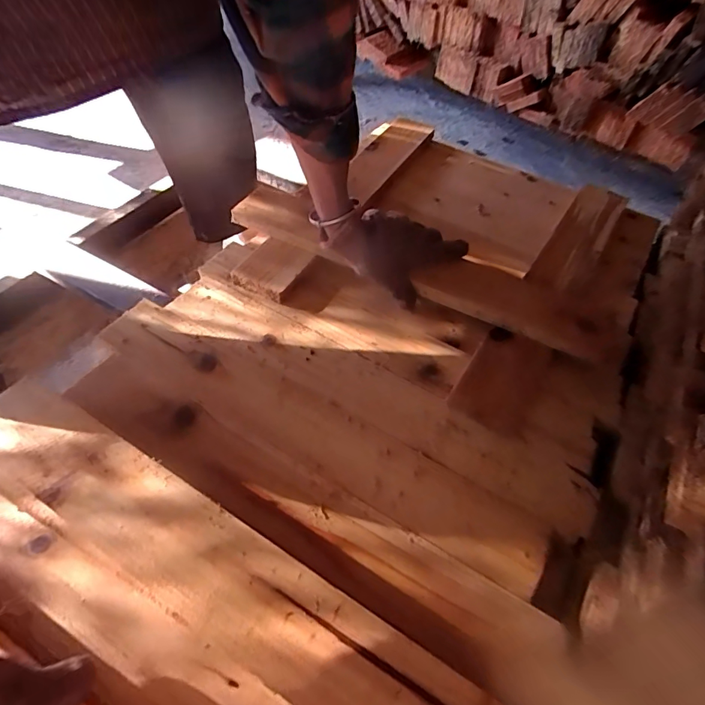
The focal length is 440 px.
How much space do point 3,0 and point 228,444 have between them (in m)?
0.439

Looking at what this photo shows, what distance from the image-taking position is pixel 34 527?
1.212 feet

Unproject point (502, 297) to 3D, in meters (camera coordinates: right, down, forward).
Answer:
(0.179, -0.065, 0.529)

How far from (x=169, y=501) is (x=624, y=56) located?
1.073m

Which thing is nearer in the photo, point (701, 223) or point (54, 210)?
point (701, 223)

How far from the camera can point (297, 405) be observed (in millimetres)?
457

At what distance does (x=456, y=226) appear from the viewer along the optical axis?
667mm

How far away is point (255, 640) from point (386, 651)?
0.295 ft

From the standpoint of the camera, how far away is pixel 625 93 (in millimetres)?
860

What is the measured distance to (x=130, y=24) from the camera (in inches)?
17.69

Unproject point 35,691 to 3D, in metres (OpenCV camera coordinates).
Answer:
(-0.183, 0.196, 0.257)

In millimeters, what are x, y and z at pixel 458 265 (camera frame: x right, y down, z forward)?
(133, -109, 558)

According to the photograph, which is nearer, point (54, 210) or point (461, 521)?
point (461, 521)

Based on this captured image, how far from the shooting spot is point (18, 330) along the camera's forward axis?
78.6 centimetres

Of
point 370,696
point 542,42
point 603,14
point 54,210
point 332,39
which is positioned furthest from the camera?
point 54,210

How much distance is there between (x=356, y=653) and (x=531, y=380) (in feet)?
1.034

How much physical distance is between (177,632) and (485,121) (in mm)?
1492

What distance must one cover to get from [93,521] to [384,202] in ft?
1.889

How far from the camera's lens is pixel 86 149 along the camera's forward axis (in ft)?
3.834

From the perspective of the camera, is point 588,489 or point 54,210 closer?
point 588,489

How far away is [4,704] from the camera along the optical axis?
9.56 inches

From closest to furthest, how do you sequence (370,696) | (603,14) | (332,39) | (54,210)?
(370,696), (332,39), (603,14), (54,210)

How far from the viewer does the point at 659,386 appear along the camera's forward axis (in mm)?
410
